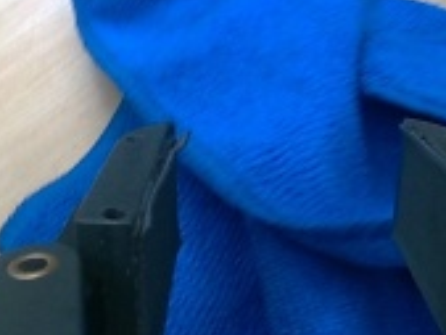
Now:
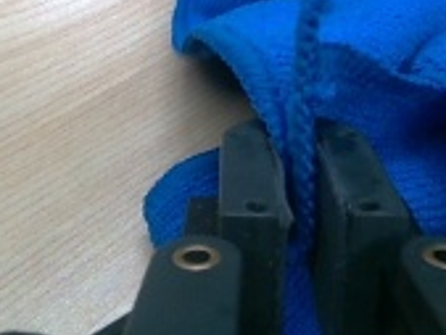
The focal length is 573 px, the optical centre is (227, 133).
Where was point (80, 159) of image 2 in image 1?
out of view
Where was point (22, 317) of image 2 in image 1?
out of view
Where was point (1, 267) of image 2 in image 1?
out of view
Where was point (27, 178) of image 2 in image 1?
out of view
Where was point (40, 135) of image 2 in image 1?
out of view
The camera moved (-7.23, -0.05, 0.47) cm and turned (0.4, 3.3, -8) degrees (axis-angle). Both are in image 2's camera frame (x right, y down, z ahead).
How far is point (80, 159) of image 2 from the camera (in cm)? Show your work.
In image 1: out of view, so can't triangulate
Depth ≈ 15.9 cm
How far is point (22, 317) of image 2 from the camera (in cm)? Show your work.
In image 1: out of view, so can't triangulate
Depth ≈ 13.2 cm
